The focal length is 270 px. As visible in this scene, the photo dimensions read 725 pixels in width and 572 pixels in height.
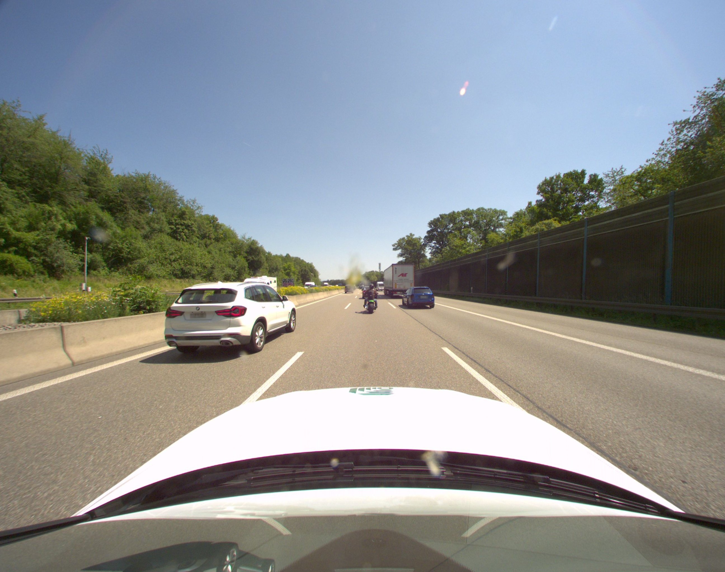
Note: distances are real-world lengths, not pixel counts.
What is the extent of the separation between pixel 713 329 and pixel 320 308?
58.3ft

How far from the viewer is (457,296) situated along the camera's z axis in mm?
31135

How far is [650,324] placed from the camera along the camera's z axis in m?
9.62

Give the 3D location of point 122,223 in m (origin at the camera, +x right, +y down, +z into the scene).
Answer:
(-38.26, -9.44, 42.34)

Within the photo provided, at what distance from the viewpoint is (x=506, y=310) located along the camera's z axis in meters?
15.6

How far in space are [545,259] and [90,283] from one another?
4280 cm

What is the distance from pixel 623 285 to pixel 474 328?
865cm

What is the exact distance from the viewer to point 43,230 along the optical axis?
28.0 meters

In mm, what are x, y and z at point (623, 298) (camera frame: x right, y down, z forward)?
(11631, 613, 12311)

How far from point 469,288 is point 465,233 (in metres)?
47.1

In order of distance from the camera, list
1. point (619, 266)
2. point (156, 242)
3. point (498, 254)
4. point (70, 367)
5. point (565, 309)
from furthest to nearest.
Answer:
point (156, 242), point (498, 254), point (565, 309), point (619, 266), point (70, 367)

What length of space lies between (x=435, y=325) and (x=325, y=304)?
47.6ft

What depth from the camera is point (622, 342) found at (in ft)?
22.6

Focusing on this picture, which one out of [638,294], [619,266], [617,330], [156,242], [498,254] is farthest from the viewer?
[156,242]

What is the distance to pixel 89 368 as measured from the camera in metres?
5.24

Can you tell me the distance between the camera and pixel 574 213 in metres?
50.3

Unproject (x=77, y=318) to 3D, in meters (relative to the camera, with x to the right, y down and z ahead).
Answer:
(-7.49, 0.86, 7.00)

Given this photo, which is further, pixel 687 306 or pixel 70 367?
pixel 687 306

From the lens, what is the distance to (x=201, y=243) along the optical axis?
198 ft

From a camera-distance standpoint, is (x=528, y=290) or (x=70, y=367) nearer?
(x=70, y=367)

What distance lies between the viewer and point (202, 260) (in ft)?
174

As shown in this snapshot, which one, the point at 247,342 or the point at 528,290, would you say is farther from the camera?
the point at 528,290

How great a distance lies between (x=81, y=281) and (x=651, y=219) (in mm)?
46257
